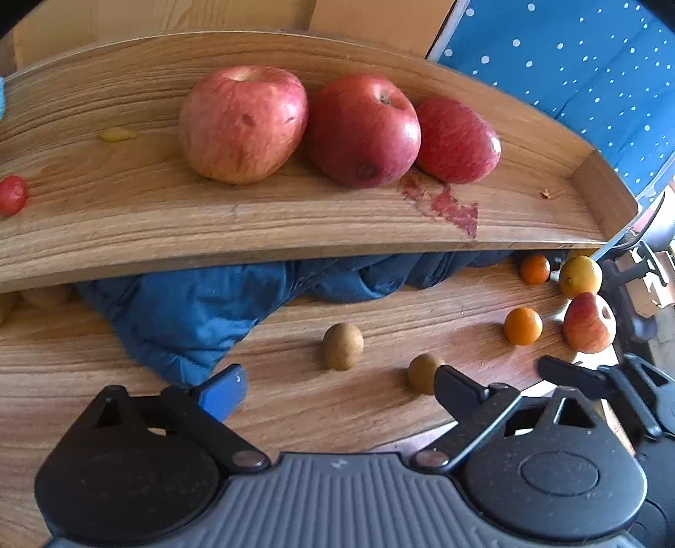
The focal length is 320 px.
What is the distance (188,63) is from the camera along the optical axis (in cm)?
12.6

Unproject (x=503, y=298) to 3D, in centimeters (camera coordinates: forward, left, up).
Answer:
(26.9, -15.6, -0.6)

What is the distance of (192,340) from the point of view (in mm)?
149

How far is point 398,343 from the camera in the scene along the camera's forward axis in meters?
0.214

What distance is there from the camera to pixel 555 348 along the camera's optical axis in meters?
0.260

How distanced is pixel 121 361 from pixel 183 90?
16.7 centimetres

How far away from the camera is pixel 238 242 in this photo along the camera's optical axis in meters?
0.139

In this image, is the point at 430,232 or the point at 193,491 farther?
the point at 430,232

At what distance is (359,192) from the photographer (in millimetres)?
177

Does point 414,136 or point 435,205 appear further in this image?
point 435,205

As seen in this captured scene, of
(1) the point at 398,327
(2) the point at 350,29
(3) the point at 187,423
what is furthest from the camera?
(1) the point at 398,327

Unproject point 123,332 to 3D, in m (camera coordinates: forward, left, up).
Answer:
(0.143, 0.121, -0.023)

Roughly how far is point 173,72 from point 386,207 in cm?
15.4

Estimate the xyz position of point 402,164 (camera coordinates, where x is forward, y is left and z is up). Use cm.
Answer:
(15.4, -3.3, 6.8)

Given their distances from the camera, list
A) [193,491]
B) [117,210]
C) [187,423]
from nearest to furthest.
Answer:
[193,491] < [187,423] < [117,210]

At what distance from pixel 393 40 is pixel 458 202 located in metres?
0.125

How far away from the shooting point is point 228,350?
0.178 metres

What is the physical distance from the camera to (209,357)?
6.40 inches

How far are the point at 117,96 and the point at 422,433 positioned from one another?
284mm

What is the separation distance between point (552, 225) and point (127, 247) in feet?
1.077

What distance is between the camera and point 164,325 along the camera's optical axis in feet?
0.462

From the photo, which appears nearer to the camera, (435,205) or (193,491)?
(193,491)

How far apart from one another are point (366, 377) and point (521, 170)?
0.261 m
